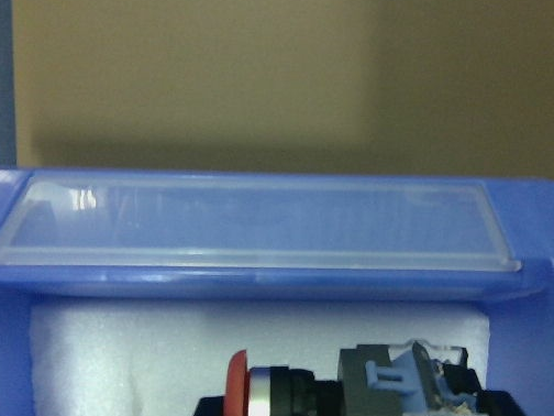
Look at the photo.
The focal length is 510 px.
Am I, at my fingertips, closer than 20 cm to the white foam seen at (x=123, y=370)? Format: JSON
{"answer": true}
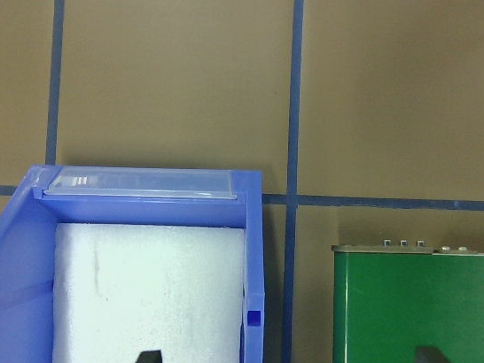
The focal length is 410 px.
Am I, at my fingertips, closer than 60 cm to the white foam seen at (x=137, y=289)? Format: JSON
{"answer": true}
